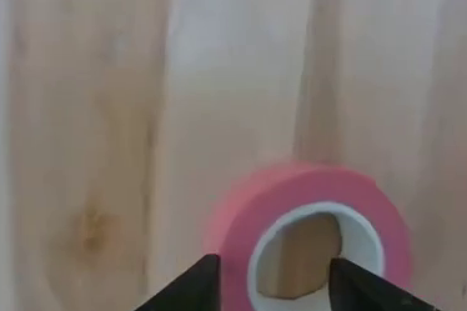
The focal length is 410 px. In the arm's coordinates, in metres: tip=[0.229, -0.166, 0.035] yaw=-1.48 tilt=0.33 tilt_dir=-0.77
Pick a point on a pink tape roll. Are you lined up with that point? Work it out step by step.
Pink tape roll: at (312, 265)
Where the gripper would land: (261, 260)
Gap right in the picture ≈ 0.026 m
Gap up in the picture ≈ -0.009 m
Picture right, in the arm's axes = (cos(yaw), sin(yaw)) = (cos(-1.48), sin(-1.48)) = (0.091, -0.996)
Picture up, in the arm's axes = (-sin(yaw), cos(yaw)) = (0.996, 0.091)
Move = gap right · picture right + gap up · picture up = 0.026 · (0.091, -0.996) + (-0.009) · (0.996, 0.091) = (-0.007, -0.027) m
Target = tip + move = (0.229, -0.166) + (-0.007, -0.027) = (0.222, -0.193) m
Distance to move = √((-0.007)² + (-0.027)²) = 0.028 m
Lined up (within 0.02 m)? 0.028 ≥ 0.02, so no
